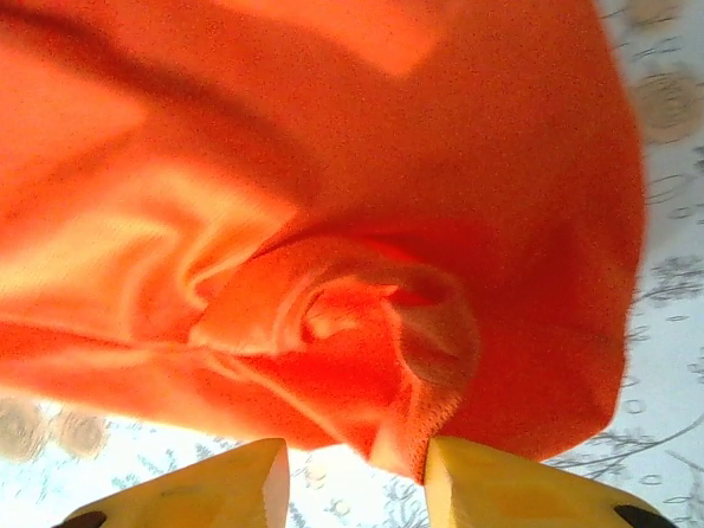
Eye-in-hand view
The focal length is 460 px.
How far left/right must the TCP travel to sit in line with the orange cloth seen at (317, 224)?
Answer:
1.4 centimetres to the left
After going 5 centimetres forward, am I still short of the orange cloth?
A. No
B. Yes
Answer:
B
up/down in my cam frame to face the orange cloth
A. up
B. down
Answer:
A
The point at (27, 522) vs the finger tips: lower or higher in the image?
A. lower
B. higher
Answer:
A
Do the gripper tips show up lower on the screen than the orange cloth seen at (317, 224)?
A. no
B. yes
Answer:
B
